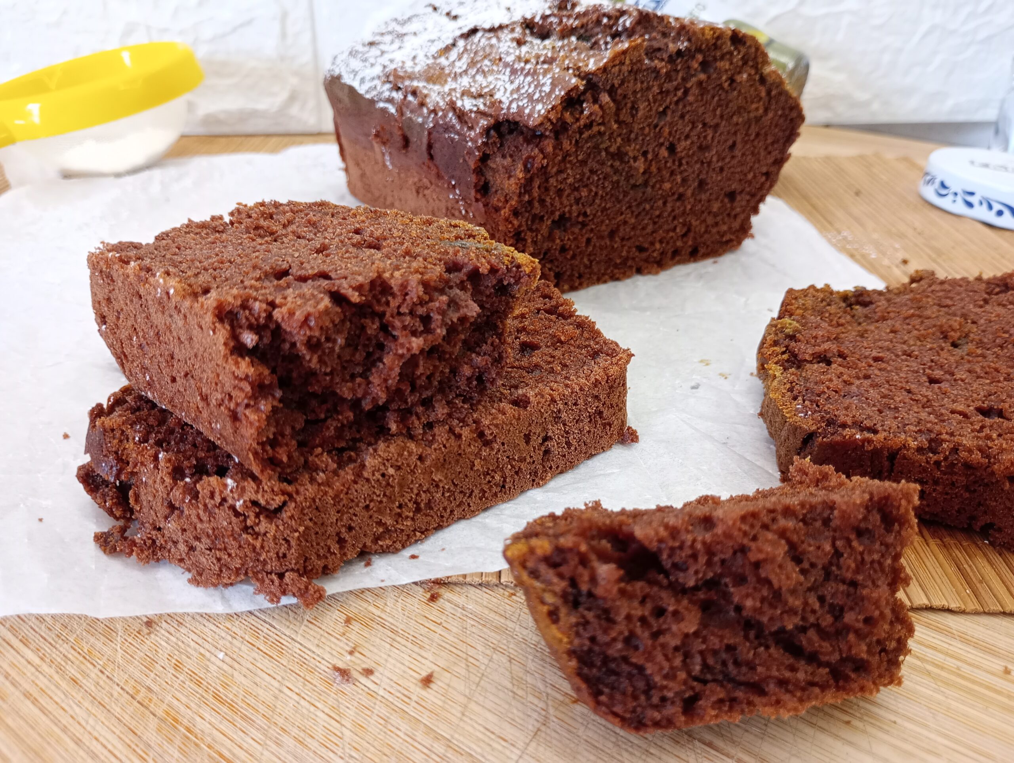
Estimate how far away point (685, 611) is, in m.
0.128
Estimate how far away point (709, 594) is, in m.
0.128
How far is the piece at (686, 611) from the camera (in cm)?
14.0
